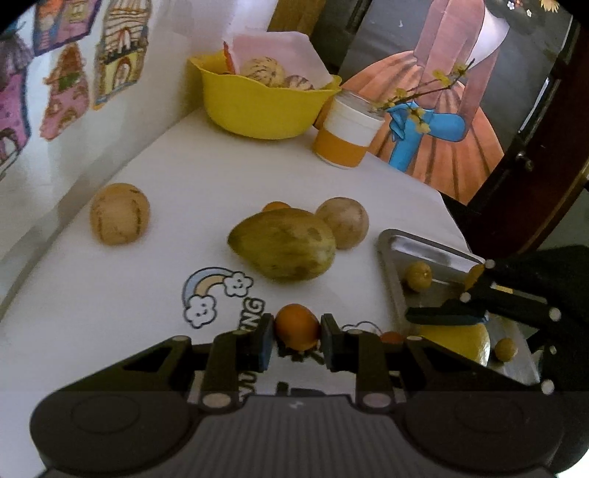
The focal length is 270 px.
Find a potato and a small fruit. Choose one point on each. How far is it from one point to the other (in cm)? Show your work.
Potato: pixel (344, 214), depth ~ 23.5 cm
Small fruit: pixel (297, 329), depth ~ 14.6 cm
Difference across the image ~ 8.7 cm
Depth difference = 23.5 - 14.6 = 8.9 cm
Straight-line distance = sqrt(difference across the image**2 + depth difference**2) = sqrt(8.7**2 + 8.9**2) = 12.4 cm
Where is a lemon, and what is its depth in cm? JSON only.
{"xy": [469, 341], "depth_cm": 15.9}
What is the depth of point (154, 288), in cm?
16.1
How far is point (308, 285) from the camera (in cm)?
21.2
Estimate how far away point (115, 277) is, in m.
0.153
